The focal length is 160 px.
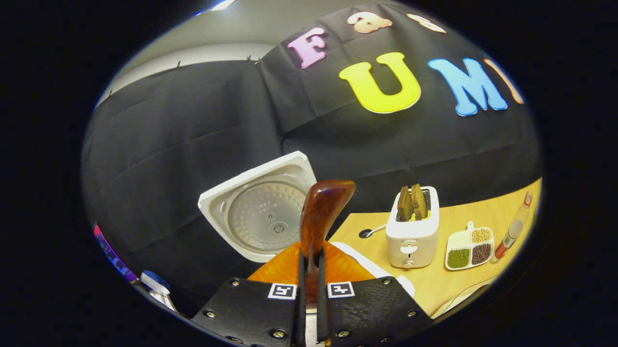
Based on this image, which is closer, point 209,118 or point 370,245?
point 370,245

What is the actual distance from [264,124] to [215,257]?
98.9 cm

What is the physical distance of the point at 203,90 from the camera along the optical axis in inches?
24.57

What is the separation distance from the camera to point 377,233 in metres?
0.508

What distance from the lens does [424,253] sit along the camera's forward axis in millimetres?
239

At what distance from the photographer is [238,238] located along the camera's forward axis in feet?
0.856

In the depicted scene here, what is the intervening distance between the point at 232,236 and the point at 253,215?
0.065 metres

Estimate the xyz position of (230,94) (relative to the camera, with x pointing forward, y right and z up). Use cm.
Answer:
(73.6, -48.3, 56.6)

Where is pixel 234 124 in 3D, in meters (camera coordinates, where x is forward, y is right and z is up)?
(0.766, -0.427, 0.333)

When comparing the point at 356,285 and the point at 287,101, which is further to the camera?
the point at 287,101

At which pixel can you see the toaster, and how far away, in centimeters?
(413,233), 24.5 centimeters

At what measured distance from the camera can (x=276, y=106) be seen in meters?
0.863

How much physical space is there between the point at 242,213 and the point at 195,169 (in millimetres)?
616

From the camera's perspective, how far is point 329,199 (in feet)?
0.290

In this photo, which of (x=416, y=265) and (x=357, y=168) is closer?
(x=416, y=265)

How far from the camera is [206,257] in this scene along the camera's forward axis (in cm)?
66.4

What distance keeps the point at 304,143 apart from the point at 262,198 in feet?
2.056

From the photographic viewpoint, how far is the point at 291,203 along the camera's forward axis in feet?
0.991
